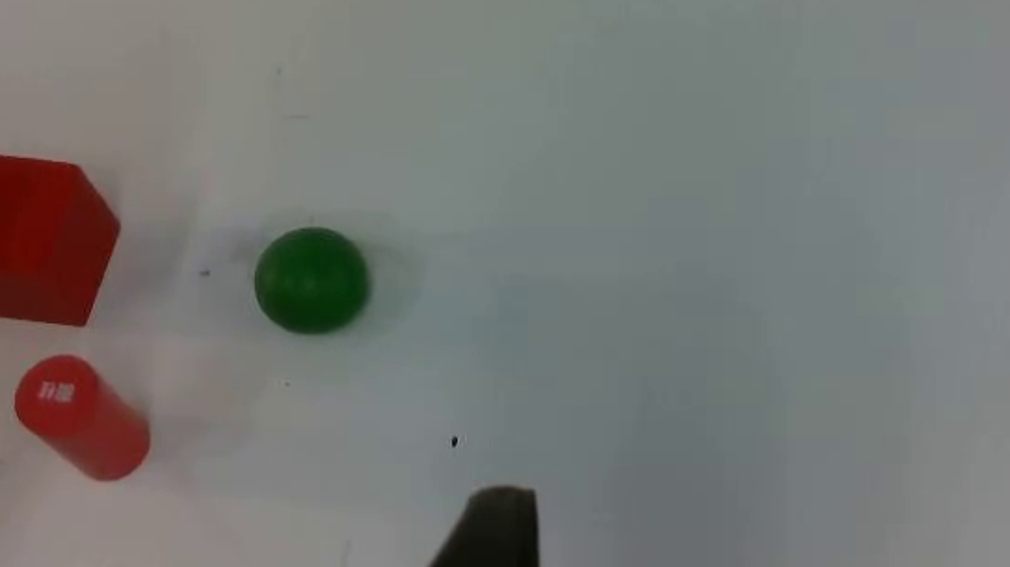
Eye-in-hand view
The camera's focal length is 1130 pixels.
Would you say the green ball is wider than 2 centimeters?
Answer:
Yes.
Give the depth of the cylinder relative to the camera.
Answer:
38.8 centimeters.
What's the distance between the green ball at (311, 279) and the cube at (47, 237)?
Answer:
9.8 centimeters.
